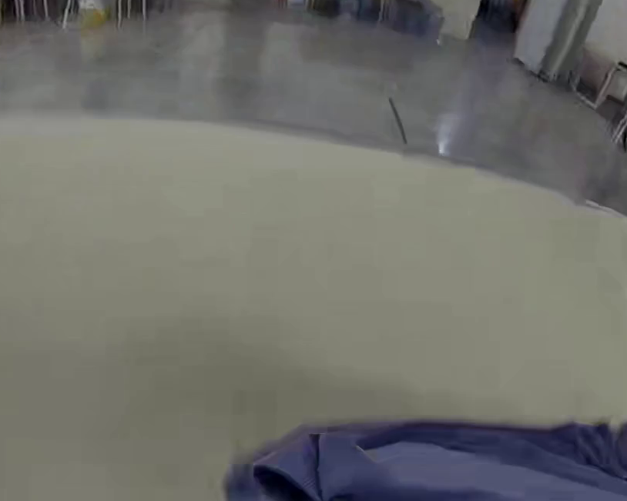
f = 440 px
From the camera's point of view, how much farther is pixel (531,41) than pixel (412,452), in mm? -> 5279 mm
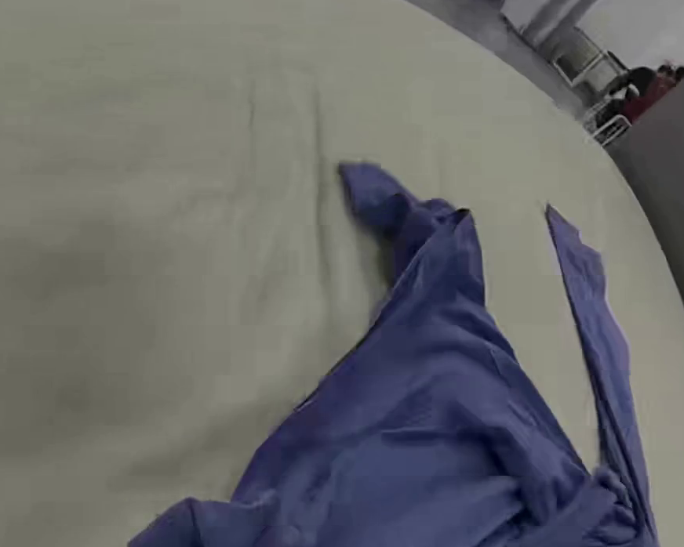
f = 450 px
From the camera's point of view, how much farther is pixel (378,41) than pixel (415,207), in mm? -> 283 mm
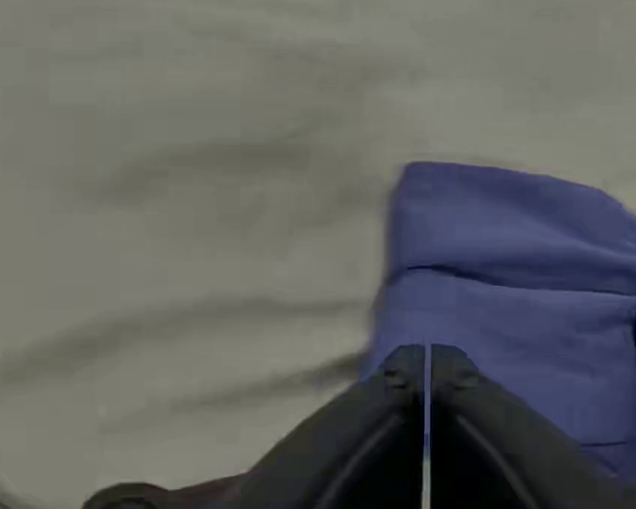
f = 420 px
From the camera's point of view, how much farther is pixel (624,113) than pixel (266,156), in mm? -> 58 mm
